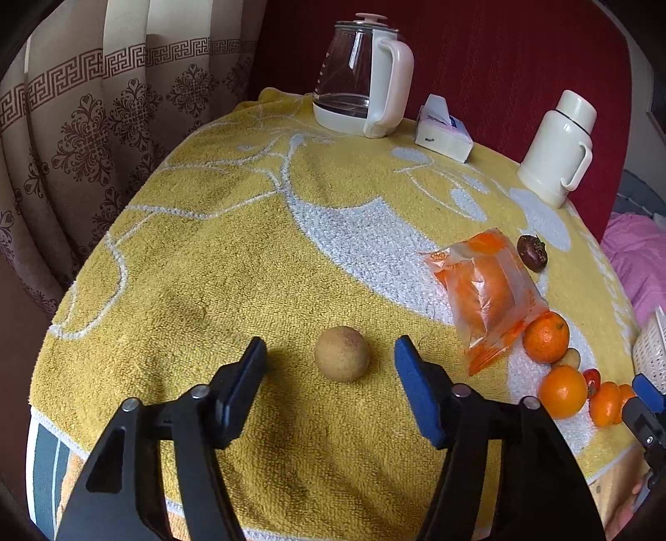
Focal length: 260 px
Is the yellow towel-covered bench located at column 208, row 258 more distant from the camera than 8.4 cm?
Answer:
Yes
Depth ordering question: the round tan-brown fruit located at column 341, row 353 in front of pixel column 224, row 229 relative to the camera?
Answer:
Yes
